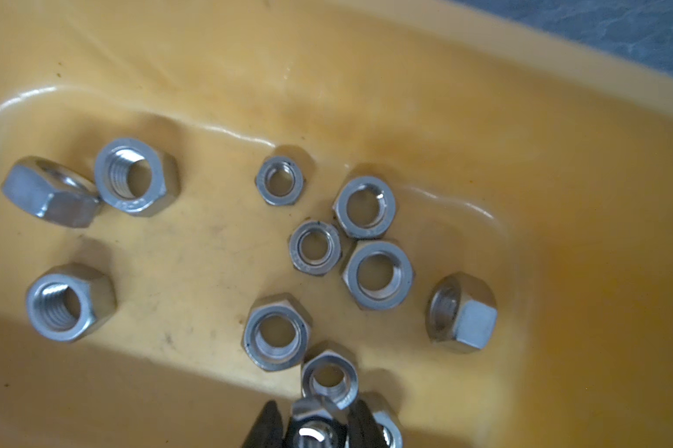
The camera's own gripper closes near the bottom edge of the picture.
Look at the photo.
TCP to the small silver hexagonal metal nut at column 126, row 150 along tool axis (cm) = 4
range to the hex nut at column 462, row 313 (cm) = 10
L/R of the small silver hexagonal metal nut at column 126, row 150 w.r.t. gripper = left
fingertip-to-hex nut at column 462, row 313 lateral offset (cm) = 5 to the right
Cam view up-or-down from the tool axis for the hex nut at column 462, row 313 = up
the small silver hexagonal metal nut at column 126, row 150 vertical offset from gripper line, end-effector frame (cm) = 7 up
